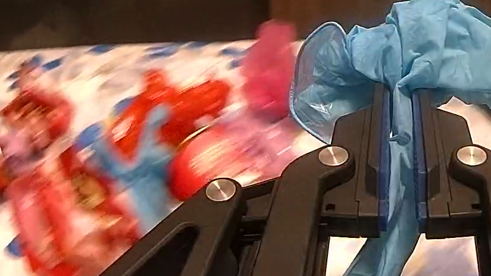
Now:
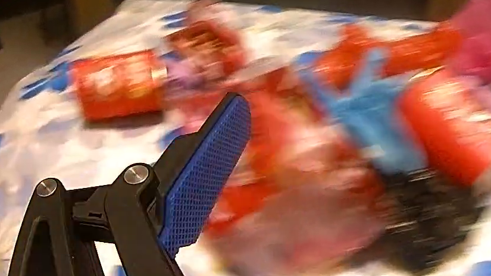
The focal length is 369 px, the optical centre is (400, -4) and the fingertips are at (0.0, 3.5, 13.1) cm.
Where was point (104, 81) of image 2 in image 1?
out of view
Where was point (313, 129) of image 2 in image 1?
[85, 213]
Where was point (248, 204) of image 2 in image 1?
out of view
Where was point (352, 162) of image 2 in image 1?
[121, 241]
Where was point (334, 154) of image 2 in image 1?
[105, 237]
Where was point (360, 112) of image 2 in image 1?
[139, 181]
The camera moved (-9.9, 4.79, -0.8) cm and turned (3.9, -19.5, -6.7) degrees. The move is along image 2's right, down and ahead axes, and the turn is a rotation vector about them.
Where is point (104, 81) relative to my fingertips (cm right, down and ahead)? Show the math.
In image 1: out of view, so can't triangulate
Depth ≈ 21.9 cm
Right of the camera ≈ -23.9 cm
Down from the camera ≈ 6.8 cm
From the fingertips = (right, down, depth) - fingertips = (-23.9, 6.8, 21.9) - (0.0, 3.5, 13.1) = (-23.9, 3.3, 8.8) cm
Between the fingers? no
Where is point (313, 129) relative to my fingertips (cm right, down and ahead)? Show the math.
In image 1: (85, 213)
Lens distortion: too large to triangulate
Depth ≈ 17.6 cm
Right of the camera ≈ -4.5 cm
Down from the camera ≈ 6.8 cm
From the fingertips = (right, down, depth) - fingertips = (-4.5, 6.8, 17.6) - (0.0, 3.5, 13.1) = (-4.5, 3.3, 4.5) cm
Between the fingers? no
